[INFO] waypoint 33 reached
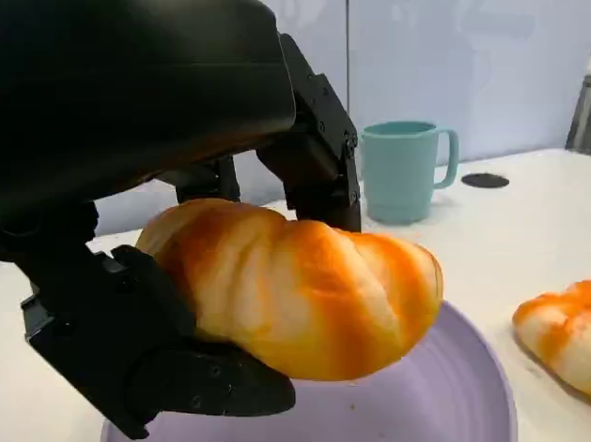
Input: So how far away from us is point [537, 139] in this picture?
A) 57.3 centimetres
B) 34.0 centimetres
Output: A
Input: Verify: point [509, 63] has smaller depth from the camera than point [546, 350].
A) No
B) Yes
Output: A
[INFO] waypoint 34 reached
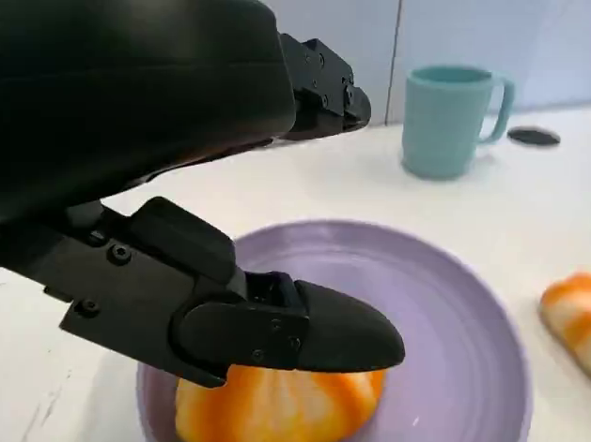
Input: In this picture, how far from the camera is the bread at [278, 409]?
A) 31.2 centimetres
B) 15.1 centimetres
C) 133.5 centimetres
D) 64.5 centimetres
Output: B
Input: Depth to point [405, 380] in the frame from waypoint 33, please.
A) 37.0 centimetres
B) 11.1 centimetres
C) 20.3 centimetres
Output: C
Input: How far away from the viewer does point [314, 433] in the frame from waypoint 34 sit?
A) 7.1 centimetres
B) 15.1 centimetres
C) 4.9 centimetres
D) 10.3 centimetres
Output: B
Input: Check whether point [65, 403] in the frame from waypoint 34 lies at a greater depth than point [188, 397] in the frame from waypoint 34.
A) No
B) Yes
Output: B
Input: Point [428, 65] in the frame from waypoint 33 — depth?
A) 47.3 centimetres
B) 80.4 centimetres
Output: A
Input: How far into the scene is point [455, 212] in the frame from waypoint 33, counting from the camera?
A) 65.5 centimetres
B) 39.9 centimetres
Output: B
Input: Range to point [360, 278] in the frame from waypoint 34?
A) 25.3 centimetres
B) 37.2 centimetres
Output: A
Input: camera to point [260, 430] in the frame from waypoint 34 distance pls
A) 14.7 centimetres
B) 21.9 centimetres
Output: A
